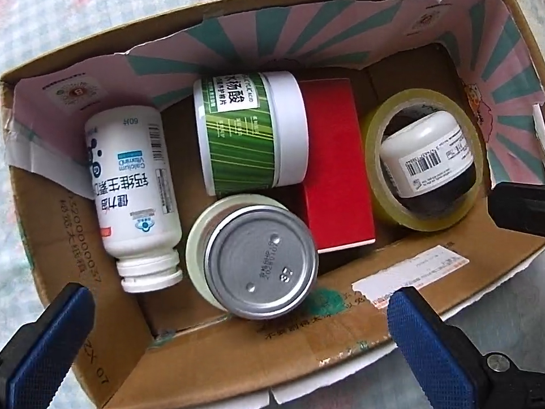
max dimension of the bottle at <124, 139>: 10.5 centimeters
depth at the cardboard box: 17.0 centimeters
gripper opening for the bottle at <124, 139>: 4.6 centimeters
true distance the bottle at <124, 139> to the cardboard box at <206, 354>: 12.4 centimeters
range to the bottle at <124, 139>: 18.2 centimeters
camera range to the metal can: 15.3 centimeters
